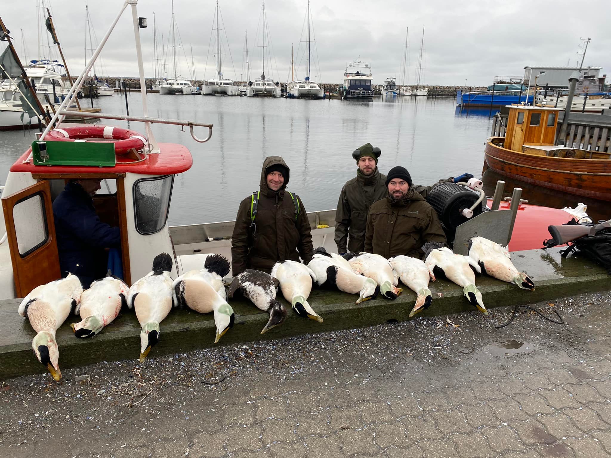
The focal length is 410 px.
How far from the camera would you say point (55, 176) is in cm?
386

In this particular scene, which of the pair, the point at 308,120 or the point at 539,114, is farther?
the point at 308,120

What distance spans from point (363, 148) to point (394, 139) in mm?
33022

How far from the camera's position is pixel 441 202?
17.5 feet

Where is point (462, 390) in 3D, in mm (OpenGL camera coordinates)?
(1166, -1202, -3025)

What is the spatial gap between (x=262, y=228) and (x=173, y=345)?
1.55m

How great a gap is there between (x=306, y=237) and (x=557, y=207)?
17181 millimetres

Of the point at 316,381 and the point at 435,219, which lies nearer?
the point at 316,381

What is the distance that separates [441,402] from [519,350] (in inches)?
41.6

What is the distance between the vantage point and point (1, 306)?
3.31 meters

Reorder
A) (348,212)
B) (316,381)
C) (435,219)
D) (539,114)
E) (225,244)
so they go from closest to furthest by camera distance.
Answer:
(316,381), (435,219), (348,212), (225,244), (539,114)

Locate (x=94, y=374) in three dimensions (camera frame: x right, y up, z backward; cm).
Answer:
(-157, -109, -303)

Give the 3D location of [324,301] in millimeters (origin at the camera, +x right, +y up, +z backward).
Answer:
(167, -648, -3643)

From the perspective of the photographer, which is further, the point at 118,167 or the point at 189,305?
the point at 118,167

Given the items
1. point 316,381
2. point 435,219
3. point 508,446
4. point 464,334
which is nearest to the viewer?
point 508,446

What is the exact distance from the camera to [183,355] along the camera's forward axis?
3.28 m

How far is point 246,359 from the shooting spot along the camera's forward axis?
328 cm

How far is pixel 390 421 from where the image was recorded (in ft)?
8.96

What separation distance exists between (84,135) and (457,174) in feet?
70.5

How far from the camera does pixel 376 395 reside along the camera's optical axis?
2.96 metres

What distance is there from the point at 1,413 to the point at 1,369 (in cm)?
33

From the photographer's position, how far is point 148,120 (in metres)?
4.43

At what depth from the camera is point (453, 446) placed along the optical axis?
2545 millimetres
